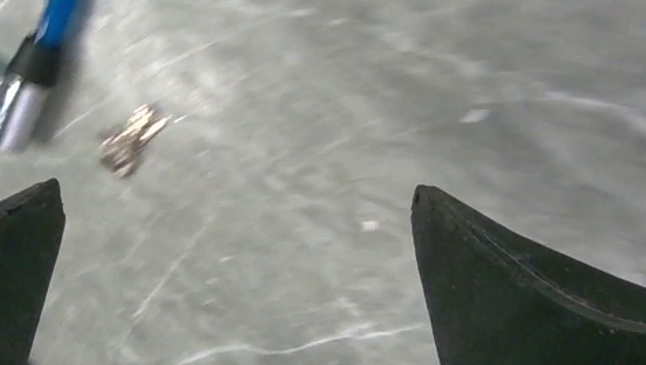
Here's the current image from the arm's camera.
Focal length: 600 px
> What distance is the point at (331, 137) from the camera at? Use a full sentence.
Along the camera's viewing axis, the point at (331, 137) is 10.8 inches out.
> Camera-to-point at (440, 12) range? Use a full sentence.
The distance from the camera to the point at (440, 12) is 9.9 inches.
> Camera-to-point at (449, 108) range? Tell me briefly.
The depth of the point at (449, 108) is 10.3 inches.
